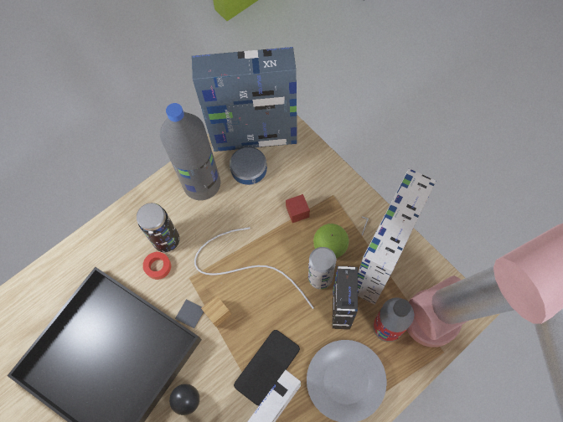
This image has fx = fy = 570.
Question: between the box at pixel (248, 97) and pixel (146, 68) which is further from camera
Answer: Pixel (146, 68).

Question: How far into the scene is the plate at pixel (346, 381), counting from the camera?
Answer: 1.14 m.

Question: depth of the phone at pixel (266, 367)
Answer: 1.15 m.

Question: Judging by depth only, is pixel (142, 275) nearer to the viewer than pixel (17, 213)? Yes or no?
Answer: Yes.

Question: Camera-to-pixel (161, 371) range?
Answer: 1.16 m.

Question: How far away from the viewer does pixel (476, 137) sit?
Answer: 2.15 m.

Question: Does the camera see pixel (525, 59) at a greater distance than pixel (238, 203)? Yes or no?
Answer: Yes.

